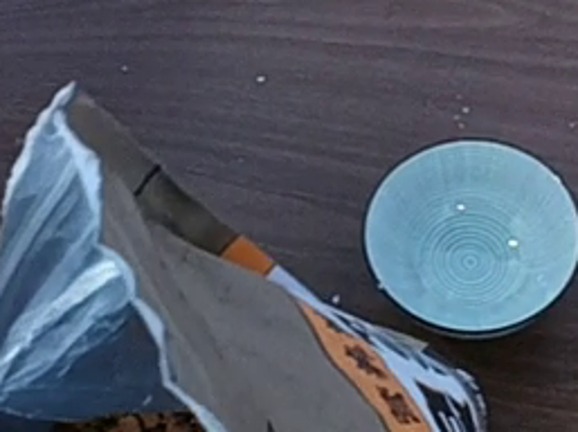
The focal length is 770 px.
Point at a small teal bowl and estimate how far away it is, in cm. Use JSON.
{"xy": [475, 226], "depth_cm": 41.3}
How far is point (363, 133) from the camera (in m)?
0.482
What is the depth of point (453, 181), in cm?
40.8
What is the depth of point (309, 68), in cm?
50.9
